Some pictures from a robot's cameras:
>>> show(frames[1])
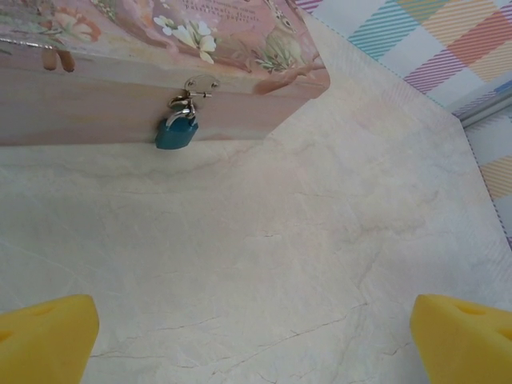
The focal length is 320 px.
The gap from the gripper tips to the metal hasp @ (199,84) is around 0.134m.
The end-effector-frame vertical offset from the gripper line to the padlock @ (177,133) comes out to 0.017m up.
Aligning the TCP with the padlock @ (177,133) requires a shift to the left.
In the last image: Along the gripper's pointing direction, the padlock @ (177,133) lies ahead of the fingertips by 0.136m.
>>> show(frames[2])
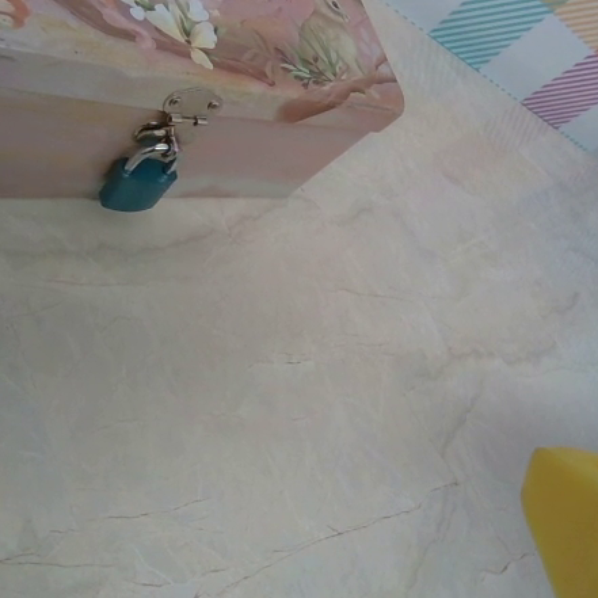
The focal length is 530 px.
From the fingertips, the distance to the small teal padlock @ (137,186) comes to 0.142m.
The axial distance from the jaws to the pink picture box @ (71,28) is 0.096m.
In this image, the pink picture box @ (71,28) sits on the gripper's left.
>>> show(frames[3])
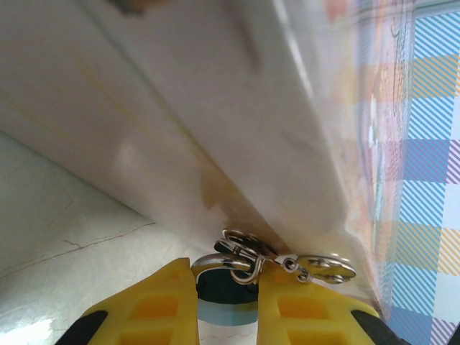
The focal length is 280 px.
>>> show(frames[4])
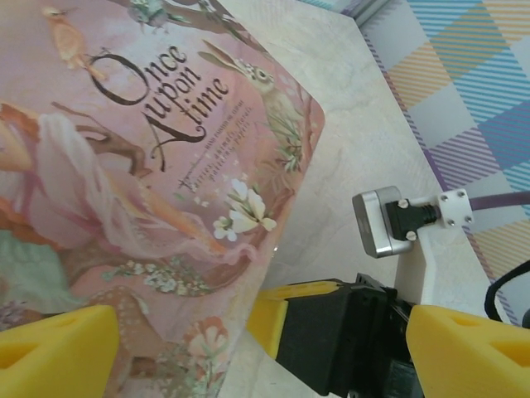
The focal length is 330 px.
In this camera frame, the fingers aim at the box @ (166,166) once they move up.
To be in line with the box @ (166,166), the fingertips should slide 0.044m to the left.
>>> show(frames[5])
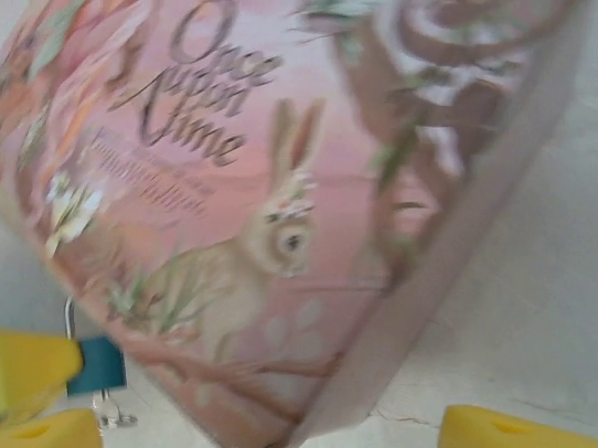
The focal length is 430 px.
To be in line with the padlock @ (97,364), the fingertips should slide 0.074m to the left.
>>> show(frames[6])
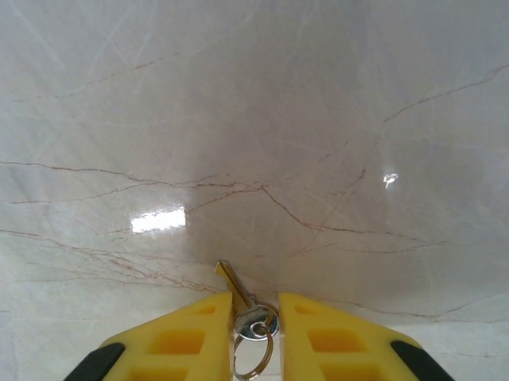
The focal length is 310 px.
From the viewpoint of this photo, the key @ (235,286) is 0.090m away.
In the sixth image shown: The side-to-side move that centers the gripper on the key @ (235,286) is 0.006m to the left.
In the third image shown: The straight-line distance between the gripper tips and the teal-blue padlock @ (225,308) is 0.009m.
